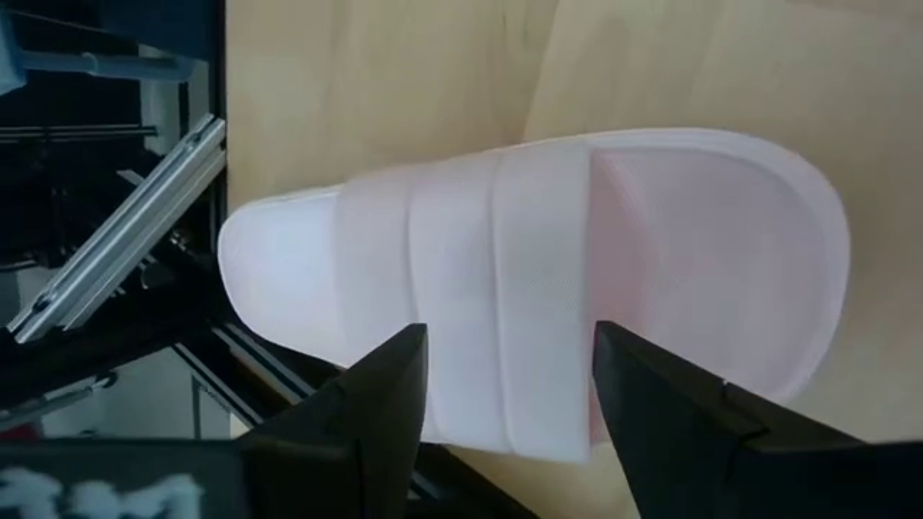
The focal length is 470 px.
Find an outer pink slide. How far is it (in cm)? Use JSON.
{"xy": [665, 231], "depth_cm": 12.4}
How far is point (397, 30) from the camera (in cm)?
18.3
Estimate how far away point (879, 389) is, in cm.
12.3
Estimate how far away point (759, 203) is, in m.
0.111
